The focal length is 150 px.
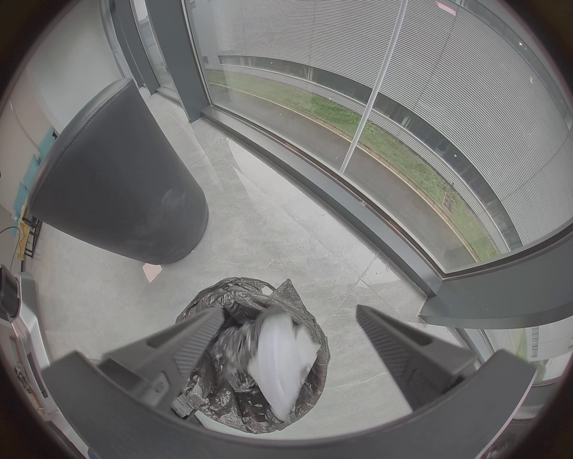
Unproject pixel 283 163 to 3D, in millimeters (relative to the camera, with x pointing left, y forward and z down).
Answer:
(10, 553, -251)

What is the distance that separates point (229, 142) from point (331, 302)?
77.0 cm

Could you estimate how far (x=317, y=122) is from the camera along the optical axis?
42.3 centimetres

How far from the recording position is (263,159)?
0.606m

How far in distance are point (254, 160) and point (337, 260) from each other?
1.638 feet

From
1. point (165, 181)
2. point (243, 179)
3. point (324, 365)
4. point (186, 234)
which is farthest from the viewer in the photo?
point (243, 179)

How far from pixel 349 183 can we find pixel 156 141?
1.803 feet

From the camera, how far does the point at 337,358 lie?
0.358 m

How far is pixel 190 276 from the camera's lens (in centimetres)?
43.5

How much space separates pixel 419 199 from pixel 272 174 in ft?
1.641

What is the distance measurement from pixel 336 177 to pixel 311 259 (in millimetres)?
292

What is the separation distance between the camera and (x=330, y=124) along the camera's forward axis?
40.1cm

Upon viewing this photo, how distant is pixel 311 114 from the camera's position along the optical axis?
0.419 m

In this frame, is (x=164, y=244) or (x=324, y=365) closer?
(x=324, y=365)

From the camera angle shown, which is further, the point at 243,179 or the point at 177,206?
the point at 243,179

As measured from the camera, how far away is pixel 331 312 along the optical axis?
1.340 feet

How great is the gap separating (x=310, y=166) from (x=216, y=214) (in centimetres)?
37.5

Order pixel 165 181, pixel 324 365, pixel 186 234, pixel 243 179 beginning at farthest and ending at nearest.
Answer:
pixel 243 179, pixel 186 234, pixel 165 181, pixel 324 365

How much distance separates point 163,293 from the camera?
1.347ft

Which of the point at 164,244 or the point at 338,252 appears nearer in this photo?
the point at 164,244

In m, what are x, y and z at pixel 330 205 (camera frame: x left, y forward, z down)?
(-0.154, 0.524, -0.086)

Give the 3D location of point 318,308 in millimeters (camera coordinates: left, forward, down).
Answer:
(-93, 413, 223)

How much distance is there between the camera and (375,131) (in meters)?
0.328
